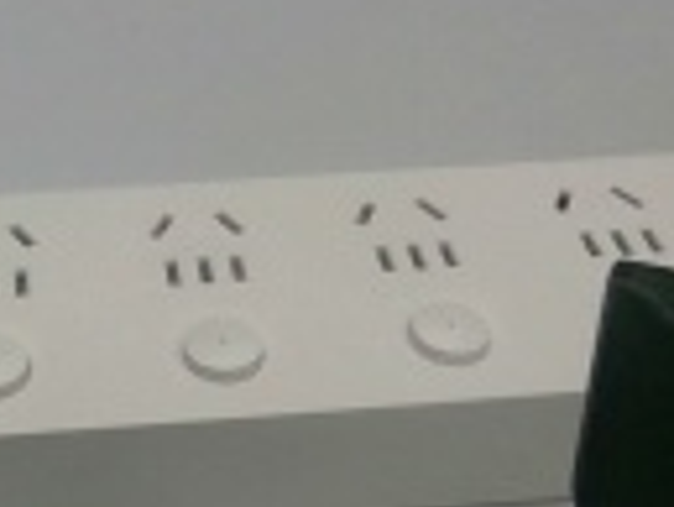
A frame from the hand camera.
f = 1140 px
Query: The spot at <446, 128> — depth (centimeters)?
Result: 33
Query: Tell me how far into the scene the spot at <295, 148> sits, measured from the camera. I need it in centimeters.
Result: 31
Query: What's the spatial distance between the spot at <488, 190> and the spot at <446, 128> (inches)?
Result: 3
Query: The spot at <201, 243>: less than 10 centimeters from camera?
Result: Nope
